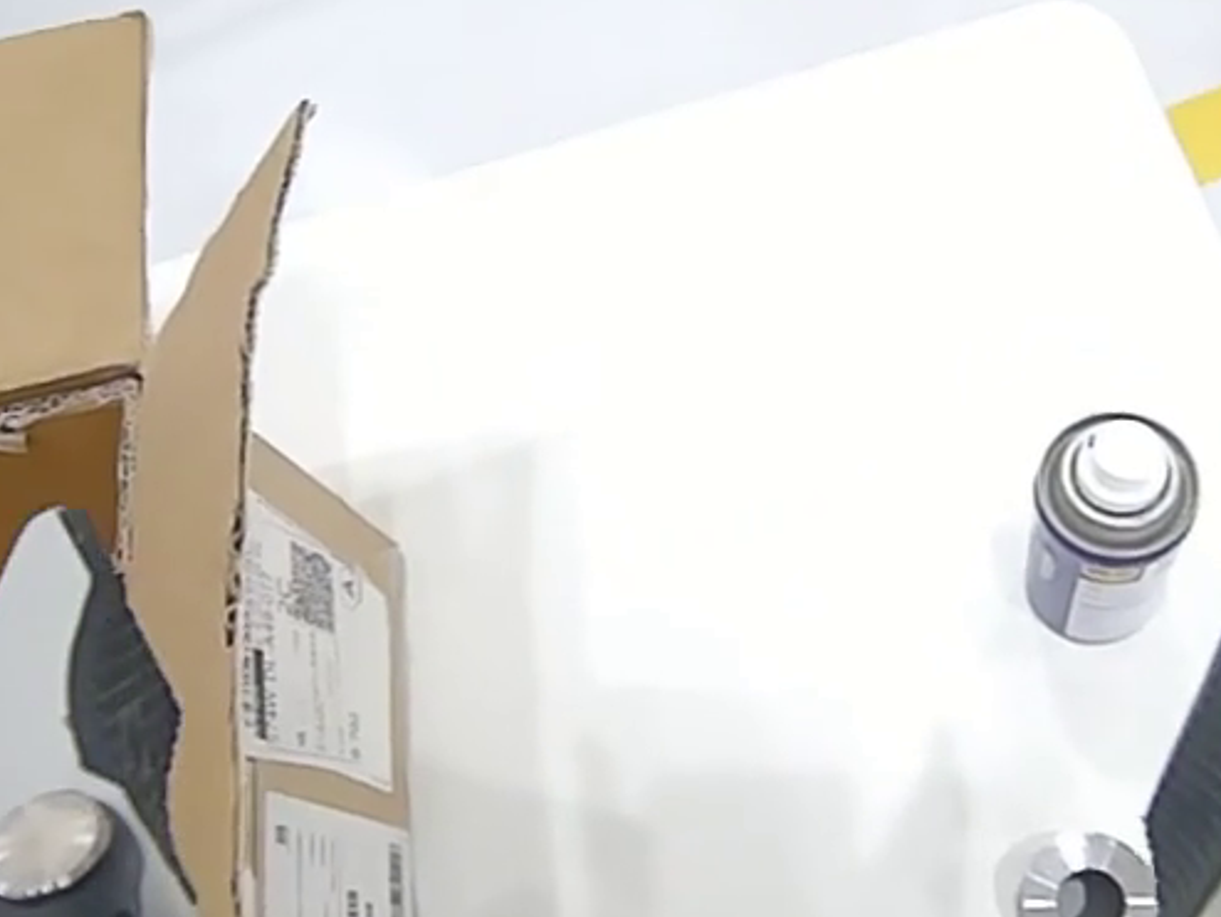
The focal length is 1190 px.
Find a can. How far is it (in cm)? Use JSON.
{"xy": [1108, 532], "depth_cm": 32.4}
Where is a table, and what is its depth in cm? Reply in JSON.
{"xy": [782, 248], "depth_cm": 48.5}
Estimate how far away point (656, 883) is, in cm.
39.8
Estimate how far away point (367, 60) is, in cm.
142.5
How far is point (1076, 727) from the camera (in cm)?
39.1
